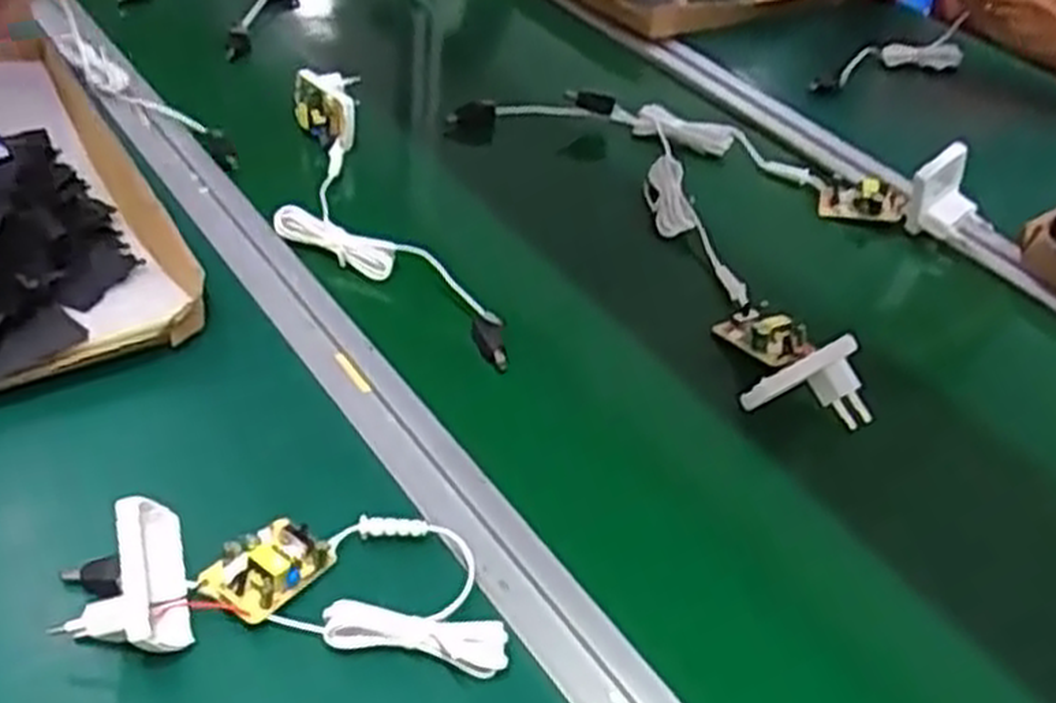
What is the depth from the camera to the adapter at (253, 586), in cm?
42.5
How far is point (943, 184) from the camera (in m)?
0.673
